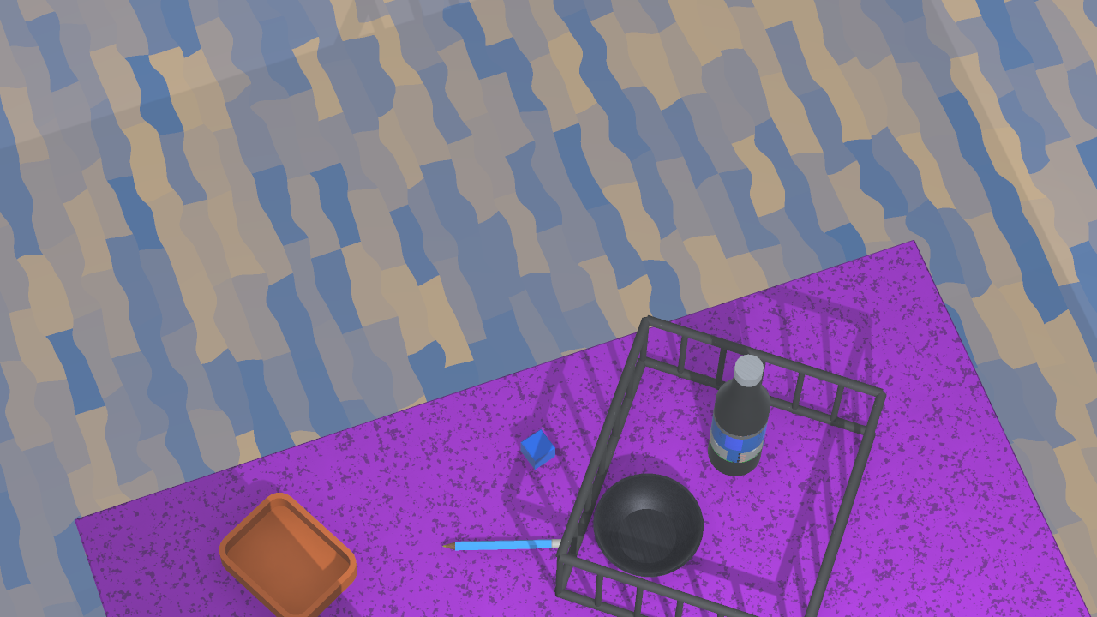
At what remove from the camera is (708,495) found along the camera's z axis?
3.449 metres

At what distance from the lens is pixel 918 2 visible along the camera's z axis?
14.954 feet

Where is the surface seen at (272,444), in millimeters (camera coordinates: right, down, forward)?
(-378, 186, 4245)

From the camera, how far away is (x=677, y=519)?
3.427m

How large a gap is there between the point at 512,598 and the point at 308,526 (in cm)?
23.9

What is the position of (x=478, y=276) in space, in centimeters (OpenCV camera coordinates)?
(-9.8, -4.5, 435.8)

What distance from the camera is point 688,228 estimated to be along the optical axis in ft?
14.418

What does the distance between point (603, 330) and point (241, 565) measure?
104.1 cm

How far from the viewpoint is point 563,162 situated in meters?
4.437

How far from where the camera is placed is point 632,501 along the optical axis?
3.433 meters

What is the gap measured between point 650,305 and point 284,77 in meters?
0.638

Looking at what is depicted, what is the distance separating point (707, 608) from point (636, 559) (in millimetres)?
166

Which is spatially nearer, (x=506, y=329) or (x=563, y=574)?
(x=563, y=574)

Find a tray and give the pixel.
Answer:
[288, 559]

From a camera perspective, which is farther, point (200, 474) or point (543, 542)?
point (200, 474)

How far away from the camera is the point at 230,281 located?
171.25 inches

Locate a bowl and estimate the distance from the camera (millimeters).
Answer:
(648,524), 3429 millimeters

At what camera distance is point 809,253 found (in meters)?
4.380
